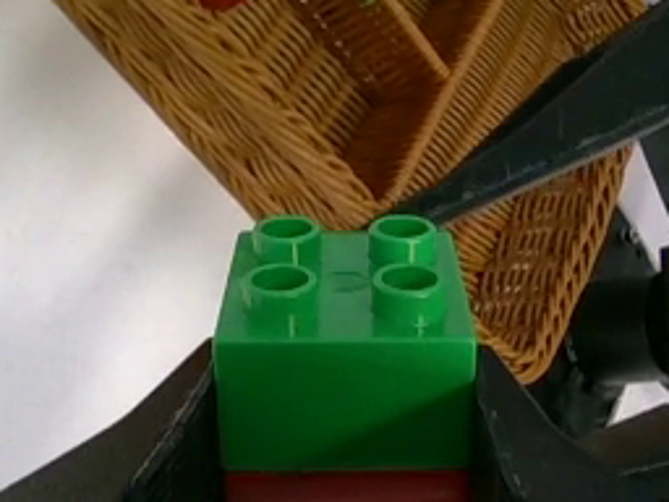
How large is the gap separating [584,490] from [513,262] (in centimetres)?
46.1

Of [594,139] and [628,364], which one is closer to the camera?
[594,139]

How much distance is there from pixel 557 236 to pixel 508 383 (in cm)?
43.6

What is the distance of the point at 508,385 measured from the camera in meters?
0.122

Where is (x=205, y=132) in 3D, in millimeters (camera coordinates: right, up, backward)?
(-54, 50, -433)

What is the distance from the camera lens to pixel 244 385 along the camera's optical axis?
0.406 feet

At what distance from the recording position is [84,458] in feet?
0.328

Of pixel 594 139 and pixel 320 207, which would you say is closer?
pixel 594 139

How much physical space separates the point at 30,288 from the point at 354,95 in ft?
0.642

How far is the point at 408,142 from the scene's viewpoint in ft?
1.507

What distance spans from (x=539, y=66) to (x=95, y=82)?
308 millimetres

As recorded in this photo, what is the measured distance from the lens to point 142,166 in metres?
0.429

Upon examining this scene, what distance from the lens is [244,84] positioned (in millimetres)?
392

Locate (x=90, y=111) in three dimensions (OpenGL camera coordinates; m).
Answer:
(-0.098, 0.056, -0.416)

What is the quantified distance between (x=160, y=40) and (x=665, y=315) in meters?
0.300

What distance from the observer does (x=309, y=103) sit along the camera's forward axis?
0.489m

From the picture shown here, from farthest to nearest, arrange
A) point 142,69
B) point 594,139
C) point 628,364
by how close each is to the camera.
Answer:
1. point 628,364
2. point 142,69
3. point 594,139

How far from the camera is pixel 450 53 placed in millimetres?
498

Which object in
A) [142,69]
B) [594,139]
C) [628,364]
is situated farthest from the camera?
[628,364]

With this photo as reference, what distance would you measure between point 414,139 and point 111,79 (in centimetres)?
13.3

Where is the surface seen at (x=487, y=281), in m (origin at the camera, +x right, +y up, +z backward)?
(0.082, -0.016, -0.542)

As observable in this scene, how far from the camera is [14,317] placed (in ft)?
1.247
